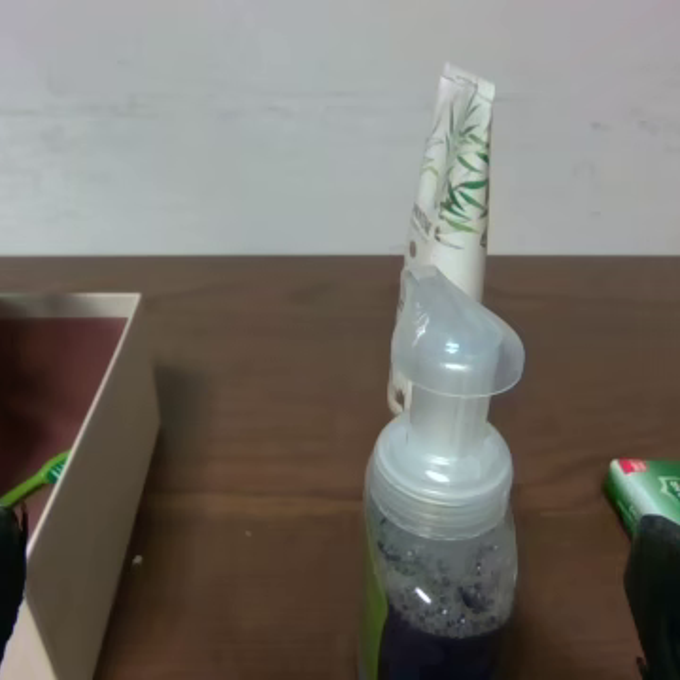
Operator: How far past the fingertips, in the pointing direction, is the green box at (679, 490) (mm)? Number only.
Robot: 172
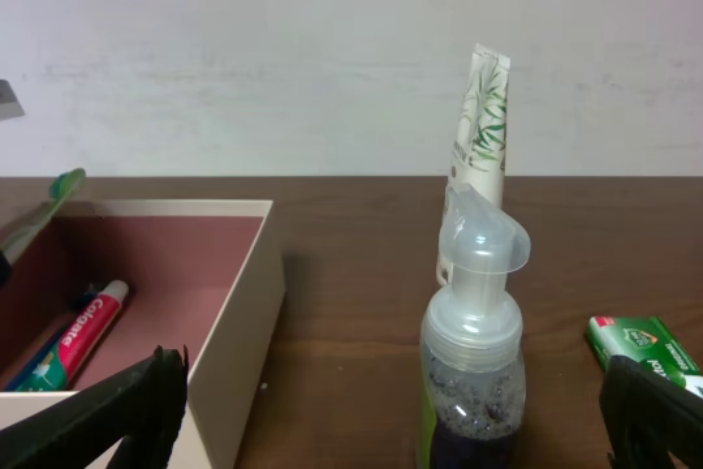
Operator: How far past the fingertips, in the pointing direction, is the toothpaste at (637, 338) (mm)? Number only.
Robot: 172
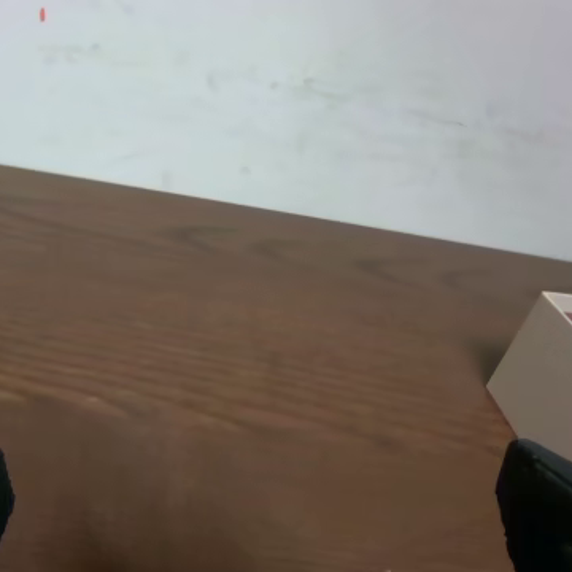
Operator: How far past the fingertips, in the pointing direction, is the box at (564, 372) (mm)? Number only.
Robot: 196
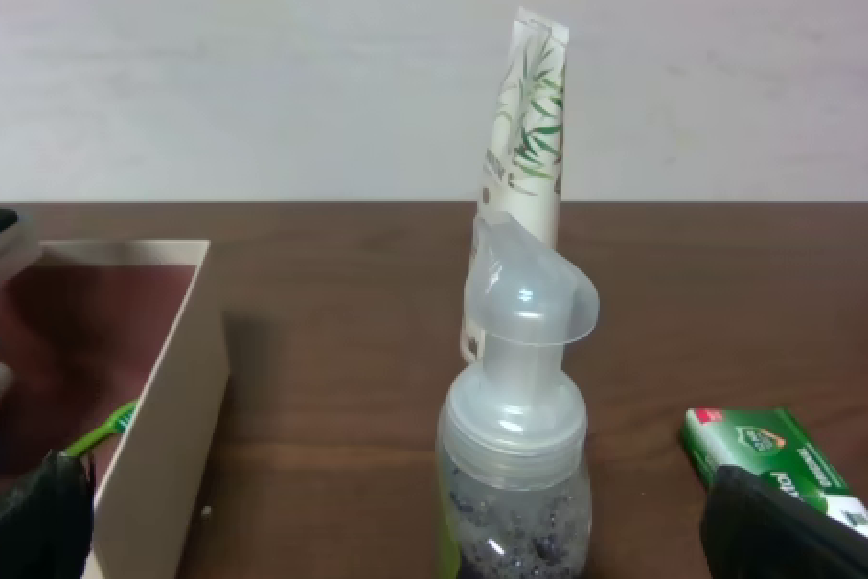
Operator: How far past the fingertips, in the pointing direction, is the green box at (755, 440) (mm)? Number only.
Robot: 172
